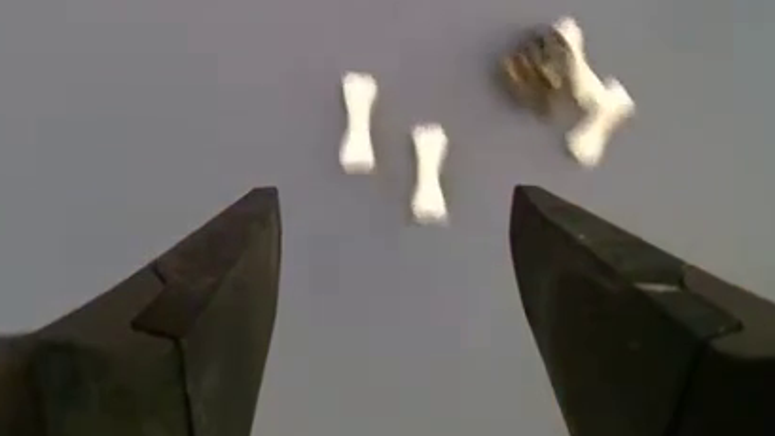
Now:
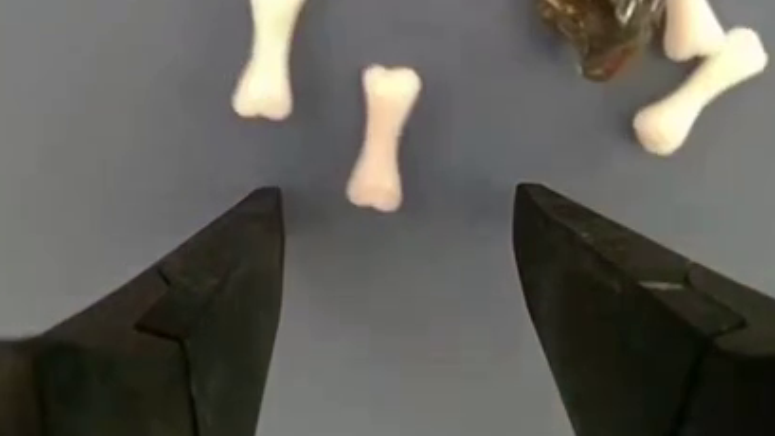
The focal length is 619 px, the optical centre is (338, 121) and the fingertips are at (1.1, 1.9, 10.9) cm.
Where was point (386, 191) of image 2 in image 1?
[436, 208]
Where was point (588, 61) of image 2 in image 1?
[538, 109]
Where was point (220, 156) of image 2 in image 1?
[334, 205]
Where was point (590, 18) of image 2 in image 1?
[535, 84]
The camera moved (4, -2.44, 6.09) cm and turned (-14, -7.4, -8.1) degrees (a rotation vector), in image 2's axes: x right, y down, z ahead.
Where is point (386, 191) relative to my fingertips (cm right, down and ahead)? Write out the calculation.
In image 1: (436, 208)
Lens distortion: small
Without the rotation = (436, 208) rotated by (14, 7.4, 8.1) degrees = (516, 76)
Parallax in x = 516 − 386 = 130 px
Pixels from centre = 516 − 338 = 178 px
Depth = (focal length × move right − pixels from centre × move ahead) / parallax = (619 × 4 − 178 × 6.09) / 130 = (2476 − 1084.02) / 130 = 1391.98 / 130 = 10.7 cm
Right of the camera = (x − centre x) × depth / focal length = (386 − 338) × 10.7 / 619 = 0.8 cm
Down from the camera = (y − centre y) × depth / focal length = (191 − 121) × 10.7 / 619 = 1.2 cm
Offset = (right, down, depth) − fingertips = (0.8, 1.2, 10.7) − (1.1, 1.9, 10.9) = (-0.3, -0.7, -0.2) cm
If I closed now, would that point be between the fingertips? yes
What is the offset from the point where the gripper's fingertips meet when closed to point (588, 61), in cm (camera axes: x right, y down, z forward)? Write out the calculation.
In image 1: (538, 109)
Lens distortion: small
Without the rotation = (538, 109) rotated by (14, 7.4, 8.1) degrees = (649, -13)
Parallax in y = -13 − 61 = -74 px
Pixels from centre = -13 − 121 = -134 px
Depth = (focal length × move down − pixels from centre × move ahead) / parallax = (619 × (-2.44) − (-134) × 6.09) / (-74) = (-1510.36 − (-816.06)) / (-74) = -694.3 / (-74) = 9.4 cm
Right of the camera = (x − centre x) × depth / focal length = (588 − 338) × 9.4 / 619 = 3.8 cm
Down from the camera = (y − centre y) × depth / focal length = (61 − 121) × 9.4 / 619 = -0.9 cm
Offset = (right, down, depth) − fingertips = (3.8, -0.9, 9.4) − (1.1, 1.9, 10.9) = (2.7, -2.8, -1.5) cm
If I closed now, would that point be between the fingertips? no
